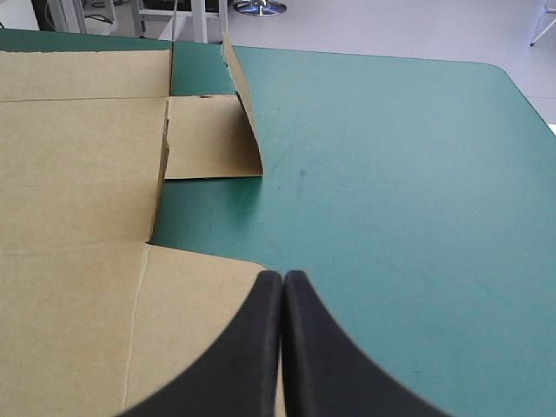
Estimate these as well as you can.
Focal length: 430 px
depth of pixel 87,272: 33 cm
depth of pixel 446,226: 40 cm
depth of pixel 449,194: 44 cm
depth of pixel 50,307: 31 cm
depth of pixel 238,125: 52 cm
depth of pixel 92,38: 73 cm
